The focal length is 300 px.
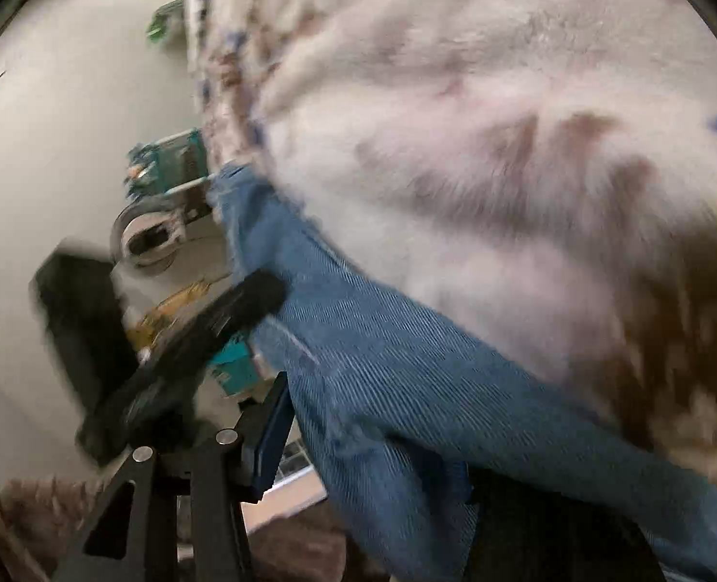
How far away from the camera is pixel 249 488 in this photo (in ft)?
0.221

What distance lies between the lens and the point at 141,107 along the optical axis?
926 mm

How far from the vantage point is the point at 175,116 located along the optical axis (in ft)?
3.474

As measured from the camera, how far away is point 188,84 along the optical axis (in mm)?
1008
